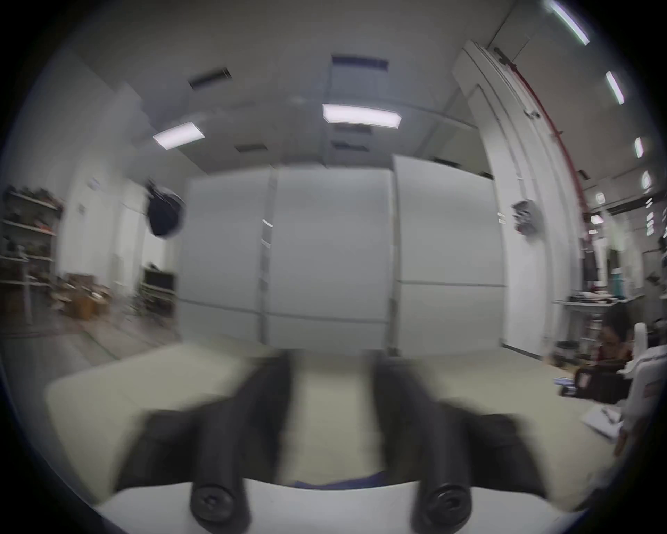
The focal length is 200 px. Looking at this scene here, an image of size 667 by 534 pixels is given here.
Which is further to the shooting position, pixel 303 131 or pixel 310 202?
pixel 303 131

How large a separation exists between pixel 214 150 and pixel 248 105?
413.4 centimetres

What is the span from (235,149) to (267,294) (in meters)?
7.354

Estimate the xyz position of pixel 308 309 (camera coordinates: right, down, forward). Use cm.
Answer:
(-19.1, 31.8, 148.4)

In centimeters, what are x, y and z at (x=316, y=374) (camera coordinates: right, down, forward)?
(-7.4, 46.6, 78.6)

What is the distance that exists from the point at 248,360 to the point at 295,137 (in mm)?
6975

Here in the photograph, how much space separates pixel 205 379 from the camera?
570mm

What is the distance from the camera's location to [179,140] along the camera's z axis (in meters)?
2.677

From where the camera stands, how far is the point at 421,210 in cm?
150.9

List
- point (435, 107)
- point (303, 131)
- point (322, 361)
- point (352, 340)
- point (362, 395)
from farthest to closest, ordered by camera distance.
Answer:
1. point (303, 131)
2. point (435, 107)
3. point (352, 340)
4. point (322, 361)
5. point (362, 395)

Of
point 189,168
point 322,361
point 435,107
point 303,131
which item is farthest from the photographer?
point 189,168

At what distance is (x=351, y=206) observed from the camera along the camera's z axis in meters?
1.536

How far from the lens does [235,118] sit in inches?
176.18

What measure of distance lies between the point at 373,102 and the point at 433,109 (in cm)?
216.8

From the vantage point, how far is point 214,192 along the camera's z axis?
1565 millimetres

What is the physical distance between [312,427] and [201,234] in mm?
1777

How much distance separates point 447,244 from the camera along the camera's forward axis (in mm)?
1483

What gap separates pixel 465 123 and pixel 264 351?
214.63 inches

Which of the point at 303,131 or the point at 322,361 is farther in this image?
the point at 303,131

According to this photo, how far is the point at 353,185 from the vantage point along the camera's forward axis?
1550 mm

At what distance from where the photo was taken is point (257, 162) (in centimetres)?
708.5

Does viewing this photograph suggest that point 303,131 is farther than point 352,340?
Yes

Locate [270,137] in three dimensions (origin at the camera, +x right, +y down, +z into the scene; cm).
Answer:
(-218.7, -448.9, 563.5)
